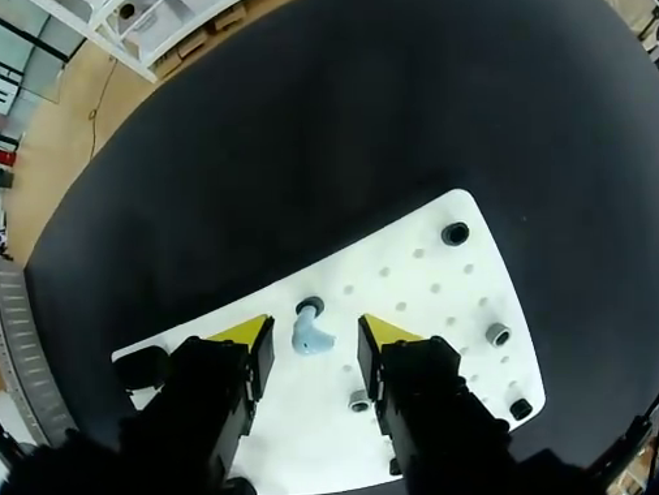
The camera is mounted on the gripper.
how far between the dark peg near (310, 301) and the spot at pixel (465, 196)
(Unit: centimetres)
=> 9.7
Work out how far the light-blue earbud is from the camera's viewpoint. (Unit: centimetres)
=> 11.3
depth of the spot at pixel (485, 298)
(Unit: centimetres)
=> 12.7
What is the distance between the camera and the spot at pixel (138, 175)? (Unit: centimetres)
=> 17.6
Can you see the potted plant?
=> No.
